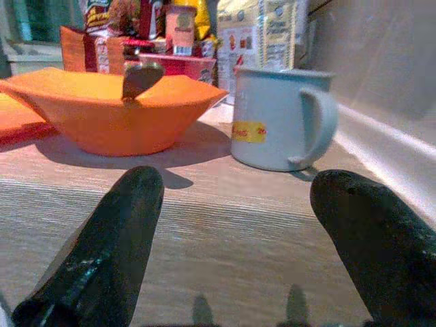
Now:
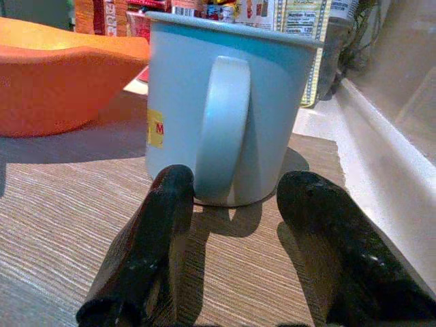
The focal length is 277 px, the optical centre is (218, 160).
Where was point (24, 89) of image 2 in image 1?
[180, 120]
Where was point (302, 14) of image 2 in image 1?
[276, 45]
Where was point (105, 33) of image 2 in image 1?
[97, 70]
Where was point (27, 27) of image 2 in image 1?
[95, 78]
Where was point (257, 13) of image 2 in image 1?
[241, 46]
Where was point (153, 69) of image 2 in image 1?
[257, 99]
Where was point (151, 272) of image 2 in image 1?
on the gripper
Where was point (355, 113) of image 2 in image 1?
hidden
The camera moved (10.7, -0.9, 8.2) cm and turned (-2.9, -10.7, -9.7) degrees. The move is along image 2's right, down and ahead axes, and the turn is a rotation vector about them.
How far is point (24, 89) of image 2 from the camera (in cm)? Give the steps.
Match in image 1: (180, 120)
Lens distortion: small
Corrected for the turn = (180, 120) rotated by (2.9, 10.7, 9.7) degrees = (240, 104)
Parallax in x = 240 - 24 = 216 px
Pixels from centre = 240 - 218 = 22 px
Depth = (focal length * move right - pixels from centre * move ahead) / parallax = (277 * 10.7 - 22 * 8.2) / 216 = (2963.9 - 180.4) / 216 = 2783.5 / 216 = 12.9 cm
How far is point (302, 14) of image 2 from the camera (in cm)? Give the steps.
Match in image 1: (276, 45)
Lens distortion: small
Corrected for the turn = (276, 45) rotated by (2.9, 10.7, 9.7) degrees = (357, 37)
Parallax in x = 357 - 302 = 55 px
Pixels from centre = 357 - 218 = 139 px
Depth = (focal length * move right - pixels from centre * move ahead) / parallax = (277 * 10.7 - 139 * 8.2) / 55 = (2963.9 - 1139.8) / 55 = 1824.1 / 55 = 33.2 cm
